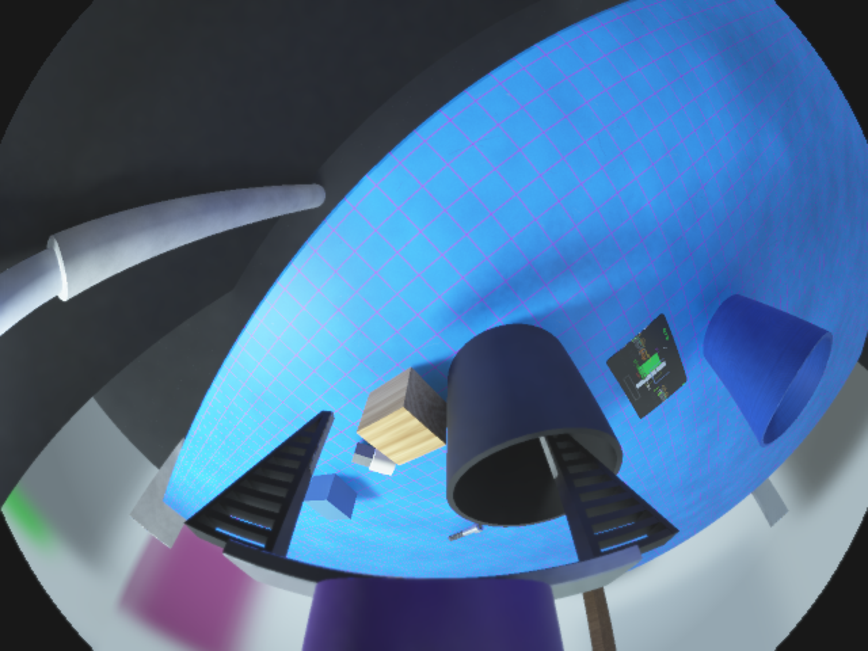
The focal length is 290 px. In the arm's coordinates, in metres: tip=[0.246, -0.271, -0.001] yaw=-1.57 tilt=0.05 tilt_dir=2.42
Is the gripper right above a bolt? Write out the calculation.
Bolt: pixel (467, 530)
Spot straight below the gripper: (438, 356)
Error right in the image: about 0.040 m
Error up in the image: about -0.231 m
Image right, in the arm's axes = (cos(yaw), sin(yaw)) = (cos(-1.57), sin(-1.57)) = (0.001, -1.000)
Image up, in the arm's axes = (-sin(yaw), cos(yaw)) = (1.000, 0.001)
Move = error right * image right + error up * image up = 0.040 * (0.001, -1.000) + (-0.231) * (1.000, 0.001) = (-0.231, -0.040) m
Target = tip + move = (0.246, -0.271) + (-0.231, -0.040) = (0.015, -0.311) m
Length of the move = sqrt((-0.231)^2 + (-0.040)^2) = 0.234 m
Lined up (within 0.02 m)? 0.234 >= 0.02, so no
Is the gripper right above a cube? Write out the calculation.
Cube: pixel (404, 418)
Spot straight below the gripper: (438, 356)
Error right in the image: about -0.016 m
Error up in the image: about -0.016 m
Image right, in the arm's axes = (cos(yaw), sin(yaw)) = (cos(-1.57), sin(-1.57)) = (0.001, -1.000)
Image up, in the arm's axes = (-sin(yaw), cos(yaw)) = (1.000, 0.001)
Move = error right * image right + error up * image up = -0.016 * (0.001, -1.000) + (-0.016) * (1.000, 0.001) = (-0.016, 0.016) m
Target = tip + move = (0.246, -0.271) + (-0.016, 0.016) = (0.230, -0.255) m
Length of the move = sqrt((-0.016)^2 + 0.016^2) = 0.023 m
Lined up (within 0.02 m)? 0.023 >= 0.02, so no
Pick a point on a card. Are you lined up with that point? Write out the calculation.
Card: pixel (648, 366)
Spot straight below the gripper: (438, 356)
Error right in the image: about 0.155 m
Error up in the image: about -0.006 m
Image right, in the arm's axes = (cos(yaw), sin(yaw)) = (cos(-1.57), sin(-1.57)) = (0.001, -1.000)
Image up, in the arm's axes = (-sin(yaw), cos(yaw)) = (1.000, 0.001)
Move = error right * image right + error up * image up = 0.155 * (0.001, -1.000) + (-0.006) * (1.000, 0.001) = (-0.006, -0.155) m
Target = tip + move = (0.246, -0.271) + (-0.006, -0.155) = (0.240, -0.426) m
Length of the move = sqrt((-0.006)^2 + (-0.155)^2) = 0.155 m
Lined up (within 0.02 m)? 0.155 >= 0.02, so no
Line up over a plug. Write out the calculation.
Plug: pixel (372, 459)
Spot straight below the gripper: (438, 356)
Error right in the image: about -0.046 m
Error up in the image: about -0.085 m
Image right, in the arm's axes = (cos(yaw), sin(yaw)) = (cos(-1.57), sin(-1.57)) = (0.001, -1.000)
Image up, in the arm's axes = (-sin(yaw), cos(yaw)) = (1.000, 0.001)
Move = error right * image right + error up * image up = -0.046 * (0.001, -1.000) + (-0.085) * (1.000, 0.001) = (-0.085, 0.046) m
Target = tip + move = (0.246, -0.271) + (-0.085, 0.046) = (0.161, -0.225) m
Length of the move = sqrt((-0.085)^2 + 0.046^2) = 0.097 m
Lined up before moving (within 0.02 m)? 0.097 >= 0.02, so no
